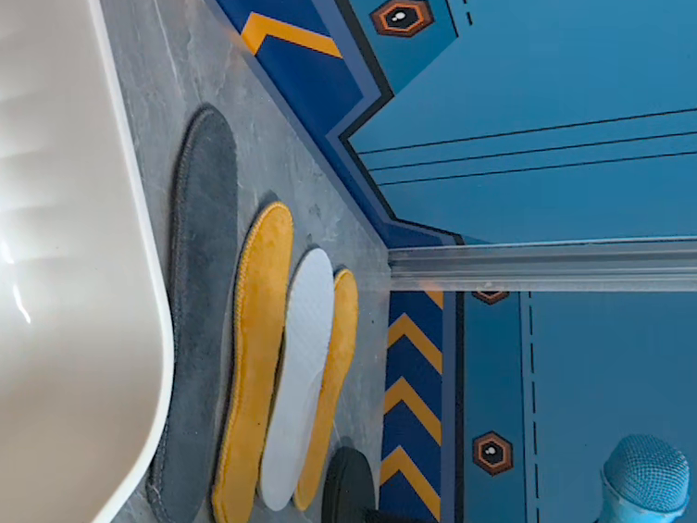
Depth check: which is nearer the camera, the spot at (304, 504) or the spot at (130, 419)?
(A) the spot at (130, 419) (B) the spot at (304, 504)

A

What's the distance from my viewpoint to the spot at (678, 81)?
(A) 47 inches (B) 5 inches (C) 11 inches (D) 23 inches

D

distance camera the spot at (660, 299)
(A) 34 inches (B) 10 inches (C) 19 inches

A

